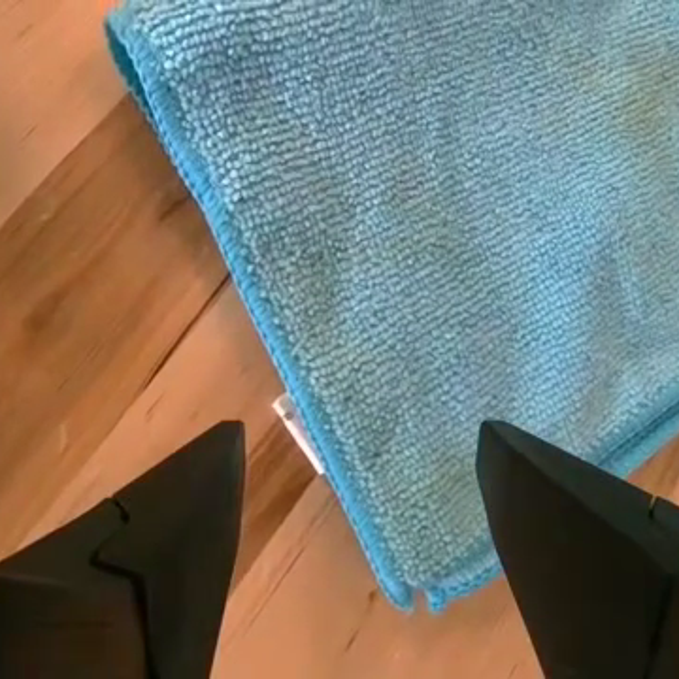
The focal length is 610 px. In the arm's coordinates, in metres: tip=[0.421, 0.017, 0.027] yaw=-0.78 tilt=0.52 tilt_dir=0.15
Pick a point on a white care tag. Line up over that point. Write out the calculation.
White care tag: pixel (283, 406)
Going straight down, the gripper lands at: (319, 438)
Error right in the picture ≈ -0.006 m
Error up in the picture ≈ 0.006 m
Picture right, in the arm's axes = (cos(yaw), sin(yaw)) = (cos(-0.78), sin(-0.78)) = (0.711, -0.703)
Picture up, in the arm's axes = (-sin(yaw), cos(yaw)) = (0.703, 0.711)
Move = error right · picture right + error up · picture up = -0.006 · (0.711, -0.703) + 0.006 · (0.703, 0.711) = (0.000, 0.008) m
Goal = tip + move = (0.421, 0.017) + (0.000, 0.008) = (0.421, 0.025) m
Length of the move = √(0.000² + 0.008²) = 0.008 m
Already lined up (within 0.02 m)? 0.008 < 0.02, so yes
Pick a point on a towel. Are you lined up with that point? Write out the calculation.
Towel: pixel (557, 200)
Going straight down, the gripper lands at: (319, 438)
Error right in the picture ≈ 0.068 m
Error up in the picture ≈ 0.060 m
Picture right, in the arm's axes = (cos(yaw), sin(yaw)) = (cos(-0.78), sin(-0.78)) = (0.711, -0.703)
Picture up, in the arm's axes = (-sin(yaw), cos(yaw)) = (0.703, 0.711)
Move = error right · picture right + error up · picture up = 0.068 · (0.711, -0.703) + 0.060 · (0.703, 0.711) = (0.091, -0.005) m
Goal = tip + move = (0.421, 0.017) + (0.091, -0.005) = (0.512, 0.012) m
Length of the move = √(0.091² + (-0.005)²) = 0.091 m
Lined up (within 0.02 m)? 0.091 ≥ 0.02, so no
